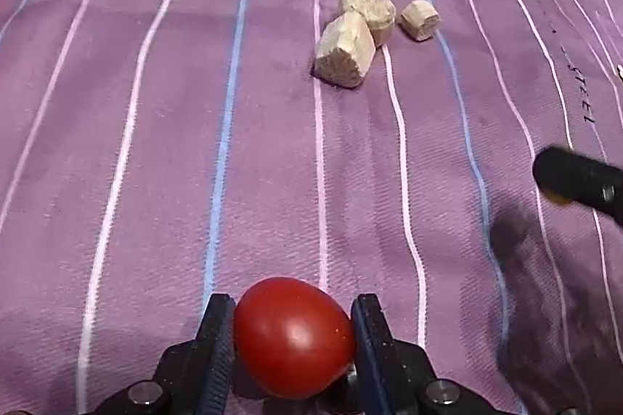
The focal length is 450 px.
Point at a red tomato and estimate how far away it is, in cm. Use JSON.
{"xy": [294, 336], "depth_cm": 10.9}
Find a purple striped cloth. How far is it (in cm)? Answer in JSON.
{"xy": [133, 146], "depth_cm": 18.0}
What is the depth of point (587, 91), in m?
0.283
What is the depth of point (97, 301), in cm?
14.6
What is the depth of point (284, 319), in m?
0.111
